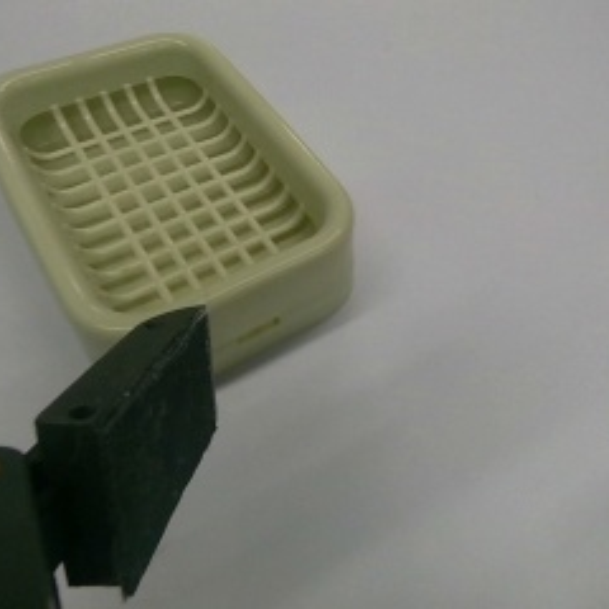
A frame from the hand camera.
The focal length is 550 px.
Query: How much jaw opening does the green soap dish located at x=181, y=209 require?
Result: 8.4 cm
Query: Give me the range from the camera to the green soap dish located at x=181, y=209.
Result: 17.7 cm
